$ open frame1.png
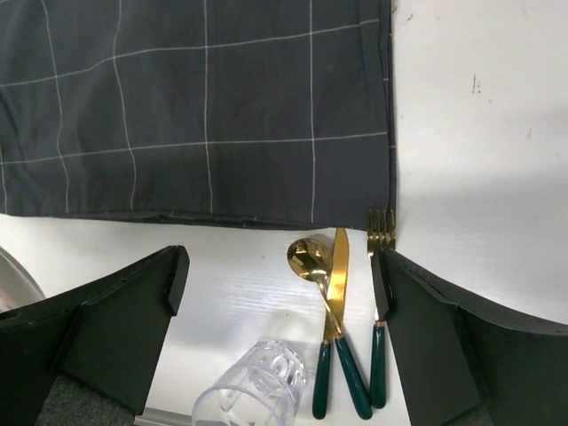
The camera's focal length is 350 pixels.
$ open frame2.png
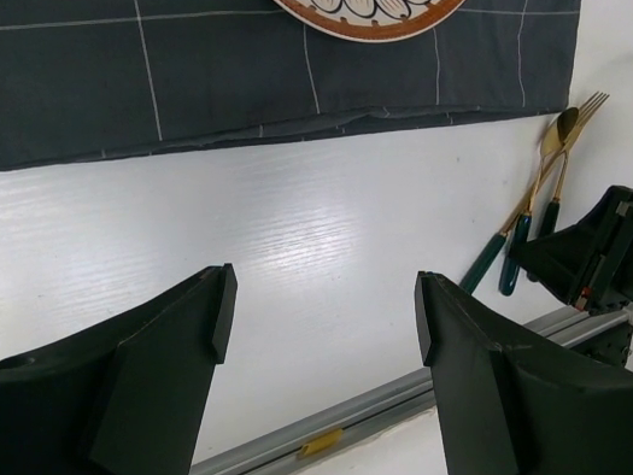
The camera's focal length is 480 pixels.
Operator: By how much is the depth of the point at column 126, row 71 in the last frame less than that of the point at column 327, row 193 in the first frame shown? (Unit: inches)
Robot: 1.9 inches
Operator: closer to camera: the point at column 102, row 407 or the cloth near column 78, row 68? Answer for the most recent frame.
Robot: The point at column 102, row 407
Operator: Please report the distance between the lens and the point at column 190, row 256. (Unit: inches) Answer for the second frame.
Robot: 12.2 inches
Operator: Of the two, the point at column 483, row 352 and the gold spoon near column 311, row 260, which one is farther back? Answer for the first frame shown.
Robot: The gold spoon near column 311, row 260
